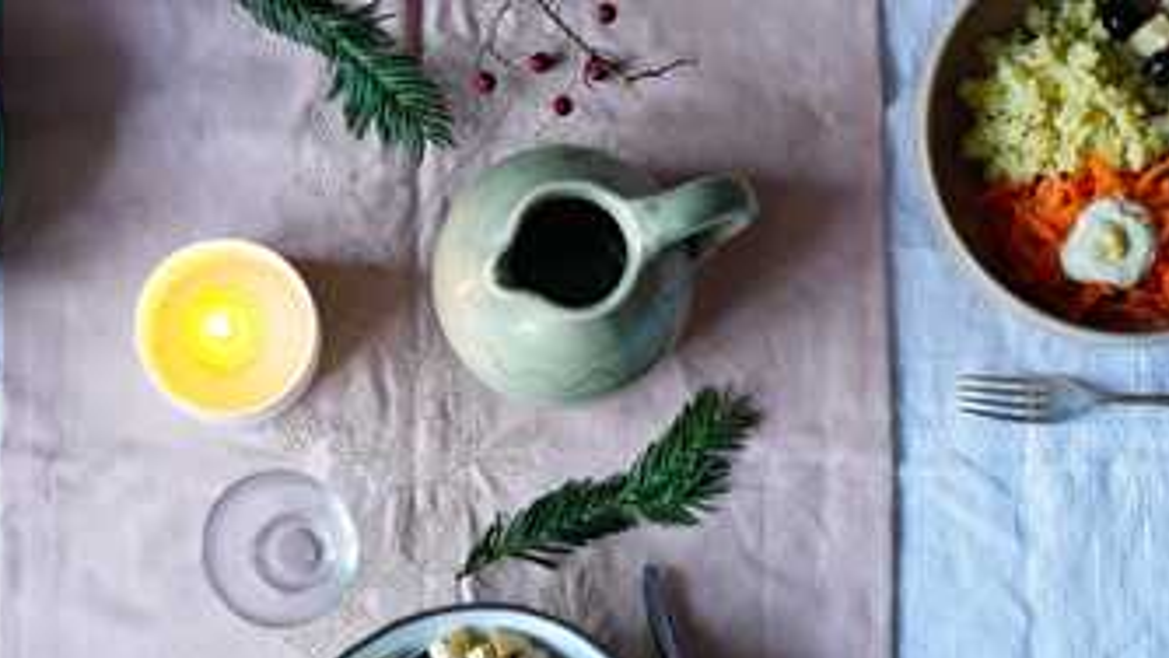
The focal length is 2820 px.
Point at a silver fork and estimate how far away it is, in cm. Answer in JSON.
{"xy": [1093, 397], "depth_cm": 140.2}
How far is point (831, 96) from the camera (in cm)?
141.1
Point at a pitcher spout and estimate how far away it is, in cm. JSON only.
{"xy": [565, 250], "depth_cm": 128.1}
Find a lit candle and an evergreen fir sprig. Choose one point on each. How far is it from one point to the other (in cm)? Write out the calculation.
Lit candle: at (229, 330), depth ≈ 138.4 cm
Evergreen fir sprig: at (631, 491), depth ≈ 137.2 cm
Offset in the image plane ≈ 21.2 cm
Depth offset = 138.4 - 137.2 = 1.2 cm
Distance = sqrt(offset in the image plane^2 + depth offset^2) = sqrt(21.2^2 + 1.2^2) = 21.2 cm
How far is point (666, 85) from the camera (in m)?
1.409
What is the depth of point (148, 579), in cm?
138.4
